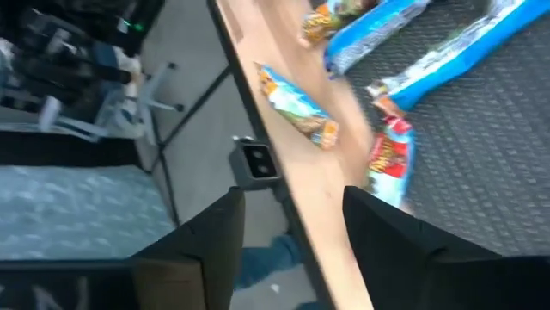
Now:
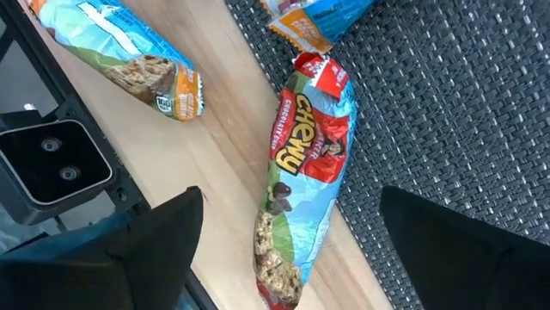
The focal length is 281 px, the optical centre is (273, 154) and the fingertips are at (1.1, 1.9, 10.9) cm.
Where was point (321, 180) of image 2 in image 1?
[393, 176]
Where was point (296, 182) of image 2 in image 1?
[381, 177]
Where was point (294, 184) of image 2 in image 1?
[379, 178]
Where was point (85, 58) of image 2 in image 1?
[284, 114]
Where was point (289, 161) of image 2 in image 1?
[377, 167]
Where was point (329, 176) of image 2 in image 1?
[398, 174]
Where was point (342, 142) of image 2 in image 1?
[405, 156]
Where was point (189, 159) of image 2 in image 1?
[322, 172]
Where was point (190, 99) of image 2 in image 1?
[330, 136]
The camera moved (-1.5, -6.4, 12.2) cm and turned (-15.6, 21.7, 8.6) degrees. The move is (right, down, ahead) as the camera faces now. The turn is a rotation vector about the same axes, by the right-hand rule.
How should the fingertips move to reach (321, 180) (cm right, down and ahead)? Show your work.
Match in image 1: (393, 176)
Lens distortion: small
With the camera's turn undone = (393, 176) rotated by (15.6, -21.7, -8.6) degrees = (277, 90)
Disparity in y = 90 - 180 = -90 px
Pixels from centre = 90 - 154 = -64 px
Depth = (focal length · move down - pixels from centre · move ahead) / disparity = (281 · (-6.4) - (-64) · 12.2) / (-90) = (-1798.4 - (-780.8)) / (-90) = -1017.6 / (-90) = 11.3 cm
Right of the camera = (x - centre x) · depth / focal length = (321 - 273) · 11.3 / 281 = 1.9 cm
Down from the camera = (y - centre y) · depth / focal length = (180 - 154) · 11.3 / 281 = 1.0 cm
Offset = (right, down, depth) - fingertips = (1.9, 1.0, 11.3) - (1.1, 1.9, 10.9) = (0.8, -0.9, 0.4) cm
Between the fingers? maybe
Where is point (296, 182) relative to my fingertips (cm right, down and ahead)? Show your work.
Match in image 1: (381, 177)
Lens distortion: small
With the camera's turn undone = (381, 177) rotated by (15.6, -21.7, -8.6) degrees = (267, 92)
Disparity in y = 92 - 182 = -90 px
Pixels from centre = 92 - 154 = -62 px
Depth = (focal length · move down - pixels from centre · move ahead) / disparity = (281 · (-6.4) - (-62) · 12.2) / (-90) = (-1798.4 - (-756.4)) / (-90) = -1042 / (-90) = 11.6 cm
Right of the camera = (x - centre x) · depth / focal length = (296 - 273) · 11.6 / 281 = 0.9 cm
Down from the camera = (y - centre y) · depth / focal length = (182 - 154) · 11.6 / 281 = 1.2 cm
Offset = (right, down, depth) - fingertips = (0.9, 1.2, 11.6) - (1.1, 1.9, 10.9) = (-0.2, -0.7, 0.7) cm
Between the fingers? maybe
